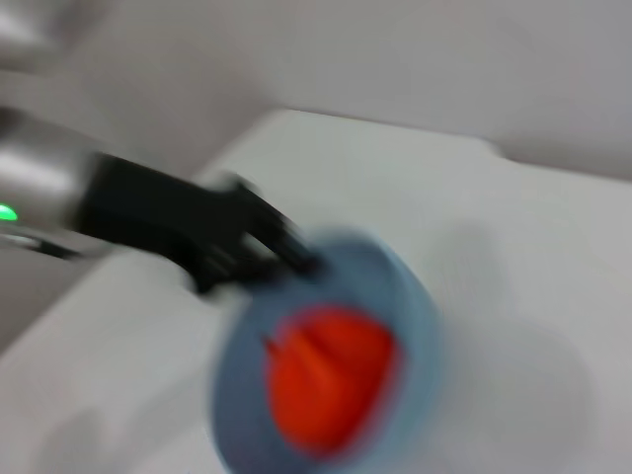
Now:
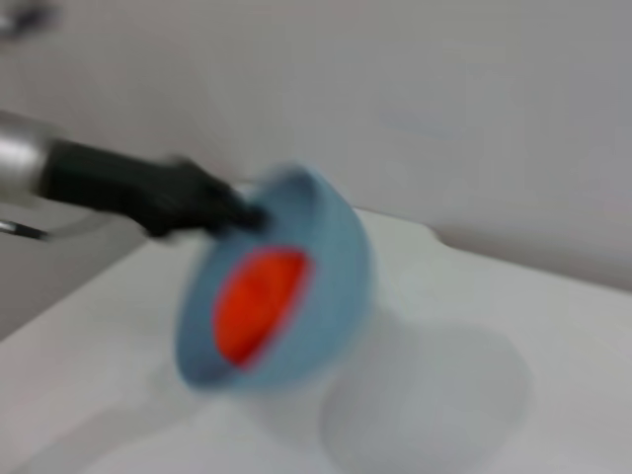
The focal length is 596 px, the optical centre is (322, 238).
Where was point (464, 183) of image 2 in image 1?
[559, 101]
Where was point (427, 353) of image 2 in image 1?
[527, 299]
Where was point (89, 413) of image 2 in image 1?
[178, 367]
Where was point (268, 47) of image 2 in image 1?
out of view
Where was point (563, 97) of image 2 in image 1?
out of view
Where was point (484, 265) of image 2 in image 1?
[585, 194]
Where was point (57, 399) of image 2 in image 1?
[146, 352]
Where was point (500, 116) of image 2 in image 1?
[605, 22]
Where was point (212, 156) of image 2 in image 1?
[269, 86]
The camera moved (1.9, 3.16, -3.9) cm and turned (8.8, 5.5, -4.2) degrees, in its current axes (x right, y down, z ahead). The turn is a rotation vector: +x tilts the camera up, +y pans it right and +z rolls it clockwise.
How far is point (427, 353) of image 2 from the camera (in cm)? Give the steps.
In image 1: (527, 299)
Lens distortion: small
Without the rotation = (527, 299) rotated by (-8.8, -5.5, 4.2) degrees = (462, 404)
Parallax in y = 404 - 353 = 51 px
Pixels from centre = 404 - 238 = 166 px
Depth = (focal length * move down - pixels from centre * move ahead) / parallax = (596 * 3.16 - 166 * (-3.9)) / 51 = (1883.36 - (-647.4)) / 51 = 2530.76 / 51 = 49.6 cm
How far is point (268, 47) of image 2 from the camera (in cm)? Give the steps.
In image 1: out of view, so can't triangulate
Depth: about 67.3 cm
